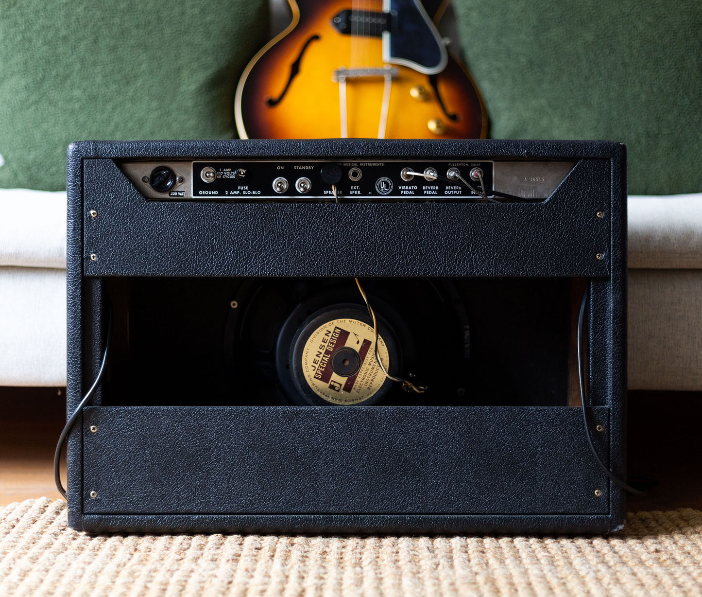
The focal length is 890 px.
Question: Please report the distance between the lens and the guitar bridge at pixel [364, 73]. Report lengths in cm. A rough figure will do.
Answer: Close to 145 centimetres.

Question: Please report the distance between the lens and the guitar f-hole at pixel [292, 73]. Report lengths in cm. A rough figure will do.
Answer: Close to 146 centimetres.

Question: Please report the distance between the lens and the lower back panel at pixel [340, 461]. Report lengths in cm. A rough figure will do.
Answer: Close to 99 centimetres.

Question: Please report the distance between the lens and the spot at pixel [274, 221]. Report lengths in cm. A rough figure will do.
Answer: Close to 99 centimetres.

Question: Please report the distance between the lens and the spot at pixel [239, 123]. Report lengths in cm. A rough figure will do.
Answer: Close to 144 centimetres.

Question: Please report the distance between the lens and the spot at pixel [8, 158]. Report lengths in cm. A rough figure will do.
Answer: Close to 137 centimetres.

